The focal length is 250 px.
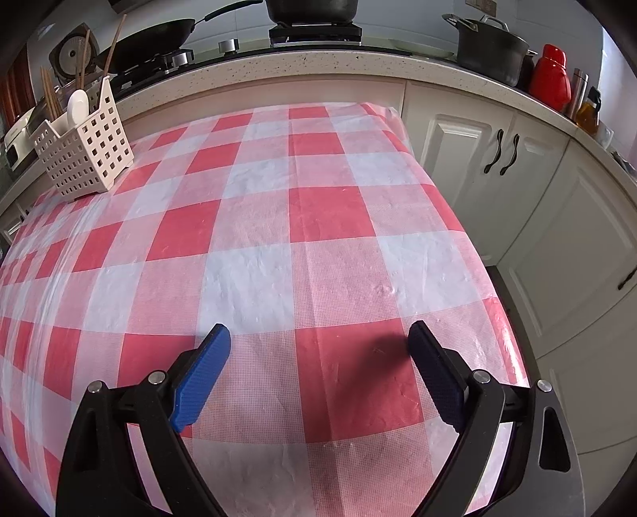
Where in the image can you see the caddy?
(85, 149)

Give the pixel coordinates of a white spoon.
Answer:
(77, 105)

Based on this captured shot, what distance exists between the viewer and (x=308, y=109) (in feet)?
1.058

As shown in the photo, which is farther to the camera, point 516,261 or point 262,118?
point 516,261

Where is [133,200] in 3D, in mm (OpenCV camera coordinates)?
(-201, -68, 203)

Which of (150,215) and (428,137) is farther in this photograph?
(428,137)

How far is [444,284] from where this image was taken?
13.6cm

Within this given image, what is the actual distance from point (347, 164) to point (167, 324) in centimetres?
19.6

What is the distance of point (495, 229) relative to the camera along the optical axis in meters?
0.674

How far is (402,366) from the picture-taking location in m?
0.109

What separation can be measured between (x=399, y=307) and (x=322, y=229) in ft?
0.237

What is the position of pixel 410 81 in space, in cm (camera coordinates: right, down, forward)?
(15.6, -31.4, 31.7)

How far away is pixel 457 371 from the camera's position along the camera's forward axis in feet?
0.241

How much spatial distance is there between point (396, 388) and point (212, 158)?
270 millimetres

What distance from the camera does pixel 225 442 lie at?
8.7 cm

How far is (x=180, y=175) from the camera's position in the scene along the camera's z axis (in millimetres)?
221

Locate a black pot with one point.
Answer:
[491,49]

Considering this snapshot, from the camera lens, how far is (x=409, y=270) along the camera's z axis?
14.3 centimetres

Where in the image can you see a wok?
(151,35)

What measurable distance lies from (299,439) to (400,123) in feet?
1.341

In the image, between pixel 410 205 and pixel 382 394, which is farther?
pixel 410 205
